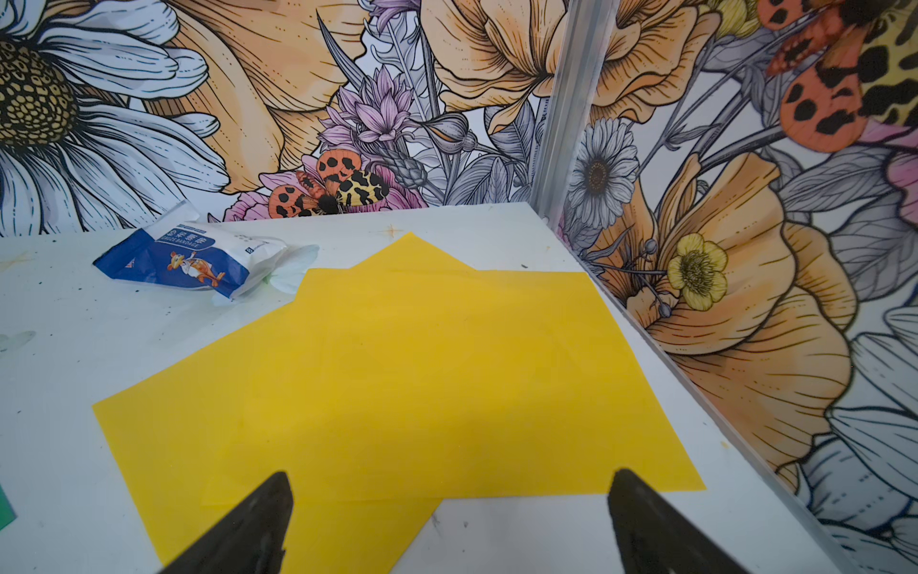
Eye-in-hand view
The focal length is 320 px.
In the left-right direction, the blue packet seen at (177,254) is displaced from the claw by 24 centimeters to the left.
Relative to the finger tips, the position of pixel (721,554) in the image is lower.
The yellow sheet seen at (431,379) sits 15 centimeters from the gripper's fingertips.
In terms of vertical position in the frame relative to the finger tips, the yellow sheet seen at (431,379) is further up.
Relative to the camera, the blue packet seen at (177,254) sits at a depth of 28 centimeters.
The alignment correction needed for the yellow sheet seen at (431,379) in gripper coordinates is 2 centimeters to the left and 7 centimeters down.
